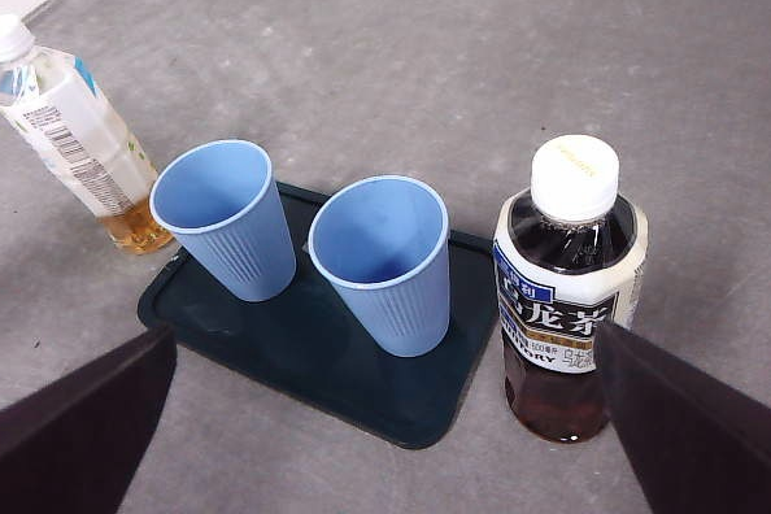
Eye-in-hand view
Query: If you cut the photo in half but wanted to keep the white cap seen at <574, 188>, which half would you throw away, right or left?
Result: left
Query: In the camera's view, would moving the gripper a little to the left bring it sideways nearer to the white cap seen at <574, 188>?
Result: no
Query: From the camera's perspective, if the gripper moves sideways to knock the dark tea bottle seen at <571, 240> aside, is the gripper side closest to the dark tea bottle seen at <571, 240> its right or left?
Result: right
